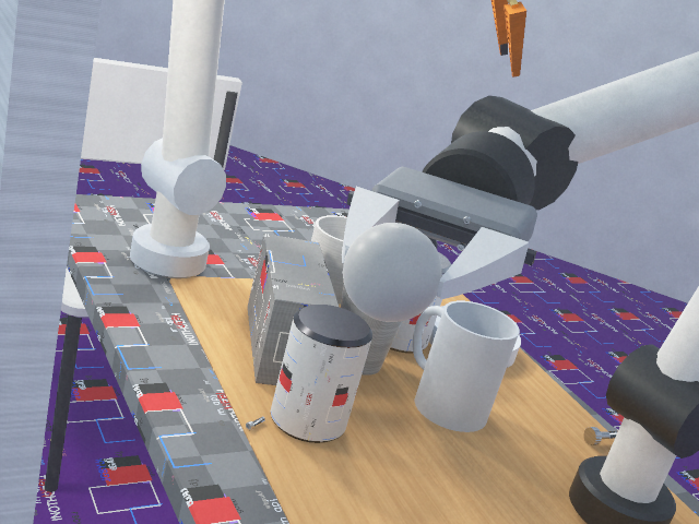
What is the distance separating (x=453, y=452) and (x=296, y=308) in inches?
8.16

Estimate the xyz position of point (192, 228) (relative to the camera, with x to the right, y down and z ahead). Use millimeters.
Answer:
(-188, -40, 1037)

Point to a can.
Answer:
(320, 372)

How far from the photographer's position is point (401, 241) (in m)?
0.47

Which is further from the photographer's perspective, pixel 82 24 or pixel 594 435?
pixel 594 435

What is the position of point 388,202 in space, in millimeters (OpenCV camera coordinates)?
(25, -38, 552)

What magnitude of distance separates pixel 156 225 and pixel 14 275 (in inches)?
31.33

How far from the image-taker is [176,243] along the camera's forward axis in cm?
103.2

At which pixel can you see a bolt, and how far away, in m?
(597, 436), 0.906 m

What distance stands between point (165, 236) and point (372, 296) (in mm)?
604

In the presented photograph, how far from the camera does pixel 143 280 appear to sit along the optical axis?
3.328 ft

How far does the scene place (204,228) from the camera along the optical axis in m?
1.20

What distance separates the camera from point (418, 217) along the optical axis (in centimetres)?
55.4

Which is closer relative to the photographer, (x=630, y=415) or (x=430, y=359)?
(x=630, y=415)

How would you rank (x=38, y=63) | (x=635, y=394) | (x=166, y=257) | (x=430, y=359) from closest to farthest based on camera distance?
(x=38, y=63)
(x=635, y=394)
(x=430, y=359)
(x=166, y=257)

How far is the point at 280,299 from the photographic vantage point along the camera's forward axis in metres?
0.83

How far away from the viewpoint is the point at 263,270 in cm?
93.0

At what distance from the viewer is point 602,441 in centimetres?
92.9

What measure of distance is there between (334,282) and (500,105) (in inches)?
15.14

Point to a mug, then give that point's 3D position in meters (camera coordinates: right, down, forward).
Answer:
(463,364), at (0.112, 0.100, 0.848)

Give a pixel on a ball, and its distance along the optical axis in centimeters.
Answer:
(392,272), 46.6 centimeters
